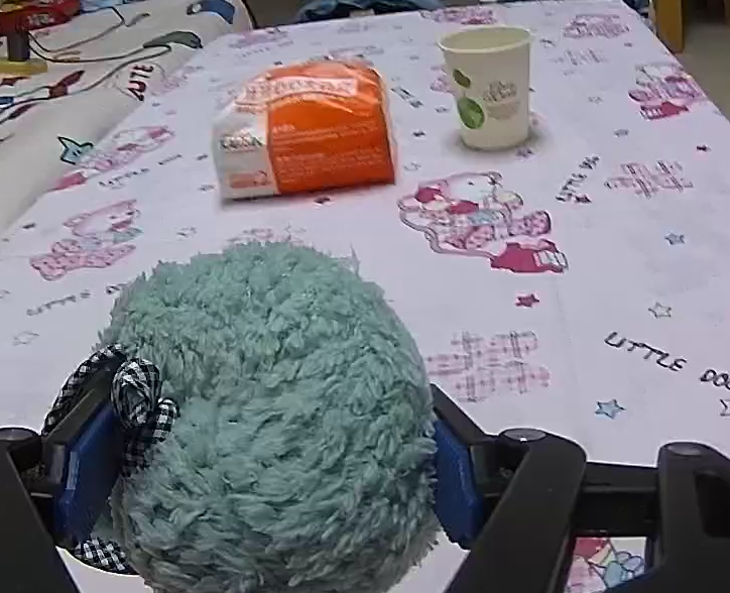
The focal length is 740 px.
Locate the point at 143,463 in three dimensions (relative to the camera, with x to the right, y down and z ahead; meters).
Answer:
(-0.034, 0.027, 0.112)

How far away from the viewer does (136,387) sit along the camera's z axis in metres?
0.112

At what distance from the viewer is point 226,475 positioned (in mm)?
107

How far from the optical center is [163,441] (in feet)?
0.366

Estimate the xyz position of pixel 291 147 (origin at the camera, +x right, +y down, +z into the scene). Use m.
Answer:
(-0.043, -0.089, 0.437)

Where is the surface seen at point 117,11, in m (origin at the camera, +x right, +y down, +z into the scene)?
(-0.571, -0.668, 1.587)

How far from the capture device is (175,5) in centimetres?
156.6

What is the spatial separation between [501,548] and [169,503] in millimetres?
57

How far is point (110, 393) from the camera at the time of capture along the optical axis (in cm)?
11.1

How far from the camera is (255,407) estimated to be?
0.365 feet

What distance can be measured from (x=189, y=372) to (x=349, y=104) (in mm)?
344

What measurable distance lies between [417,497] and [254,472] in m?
0.028

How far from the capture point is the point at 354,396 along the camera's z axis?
11.4 centimetres

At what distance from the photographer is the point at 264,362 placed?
4.50 inches

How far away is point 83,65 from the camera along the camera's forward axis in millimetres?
1263
